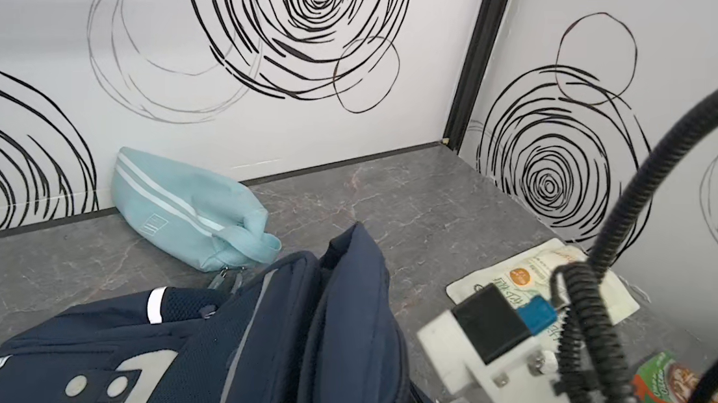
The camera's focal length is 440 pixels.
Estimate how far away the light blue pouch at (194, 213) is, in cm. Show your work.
Physical size ~ 10.3 cm
Edge pixels: (178, 258), (210, 171)
Size in the image = sqrt((210 - 178)**2 + (258 - 171)**2) = 93 px
Distance from the camera = focal length * physical size / size in the image = 440 * 10.3 / 93 = 48.7 cm
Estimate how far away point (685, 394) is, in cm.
46.2
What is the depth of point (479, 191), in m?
0.71
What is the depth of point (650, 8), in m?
0.55
